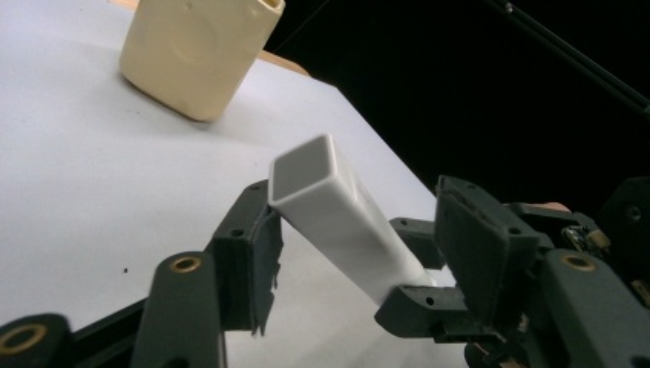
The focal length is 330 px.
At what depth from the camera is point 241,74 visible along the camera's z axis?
24.9 cm

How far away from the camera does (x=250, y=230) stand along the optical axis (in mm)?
72

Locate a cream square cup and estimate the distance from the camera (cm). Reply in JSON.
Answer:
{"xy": [200, 52], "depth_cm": 22.9}

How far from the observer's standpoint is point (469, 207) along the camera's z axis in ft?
0.275

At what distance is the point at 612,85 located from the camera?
777mm

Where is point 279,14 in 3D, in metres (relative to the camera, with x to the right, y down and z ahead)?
(-0.030, -0.117, 0.230)

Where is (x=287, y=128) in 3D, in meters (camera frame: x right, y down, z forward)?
(-0.041, -0.062, 0.375)

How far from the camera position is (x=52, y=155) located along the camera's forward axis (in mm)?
168

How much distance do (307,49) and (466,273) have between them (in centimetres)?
145.7

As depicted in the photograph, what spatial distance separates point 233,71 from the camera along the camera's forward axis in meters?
0.243

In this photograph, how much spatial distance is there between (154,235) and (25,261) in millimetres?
52

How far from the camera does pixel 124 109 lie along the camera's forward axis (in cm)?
22.7

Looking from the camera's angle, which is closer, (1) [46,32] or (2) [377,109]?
(1) [46,32]

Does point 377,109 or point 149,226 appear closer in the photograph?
point 149,226

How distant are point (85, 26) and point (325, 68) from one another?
4.217ft

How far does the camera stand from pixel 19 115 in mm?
173

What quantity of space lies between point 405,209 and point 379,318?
308mm

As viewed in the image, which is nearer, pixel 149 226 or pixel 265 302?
pixel 265 302
